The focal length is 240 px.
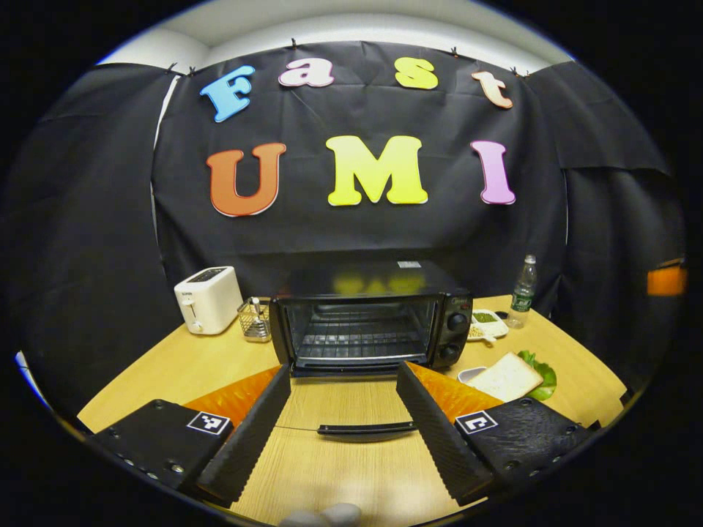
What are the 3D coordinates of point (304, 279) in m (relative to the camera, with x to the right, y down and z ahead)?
(-0.086, 0.035, 0.427)

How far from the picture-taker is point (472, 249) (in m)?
0.75

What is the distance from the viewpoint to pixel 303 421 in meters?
0.28

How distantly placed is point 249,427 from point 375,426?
0.27 m

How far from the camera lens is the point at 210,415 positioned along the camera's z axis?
2.42 inches

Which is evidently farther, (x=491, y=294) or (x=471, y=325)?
(x=491, y=294)

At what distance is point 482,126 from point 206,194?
3.553ft

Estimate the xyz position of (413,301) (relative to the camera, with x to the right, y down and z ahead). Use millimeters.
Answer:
(93, 64, 339)

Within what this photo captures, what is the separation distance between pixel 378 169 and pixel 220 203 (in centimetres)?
56.1

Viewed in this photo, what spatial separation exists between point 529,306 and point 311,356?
0.54 metres

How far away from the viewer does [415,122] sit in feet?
2.25

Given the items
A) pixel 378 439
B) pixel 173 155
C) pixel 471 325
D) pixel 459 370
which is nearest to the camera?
pixel 378 439

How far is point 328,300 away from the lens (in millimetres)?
338

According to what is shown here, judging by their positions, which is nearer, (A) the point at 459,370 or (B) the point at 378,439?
(B) the point at 378,439

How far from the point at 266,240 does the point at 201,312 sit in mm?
350

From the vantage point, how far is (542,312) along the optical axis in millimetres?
728

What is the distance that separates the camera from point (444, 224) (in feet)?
2.40

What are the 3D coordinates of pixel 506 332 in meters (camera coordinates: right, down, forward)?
(0.378, 0.188, 0.454)

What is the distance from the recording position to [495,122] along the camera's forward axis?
632 mm

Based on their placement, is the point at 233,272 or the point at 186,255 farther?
the point at 186,255

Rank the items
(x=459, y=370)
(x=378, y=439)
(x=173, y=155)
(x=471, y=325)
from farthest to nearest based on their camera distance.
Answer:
(x=173, y=155) > (x=471, y=325) > (x=459, y=370) > (x=378, y=439)

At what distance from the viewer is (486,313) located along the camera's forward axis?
0.56 m

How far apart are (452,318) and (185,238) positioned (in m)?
0.89
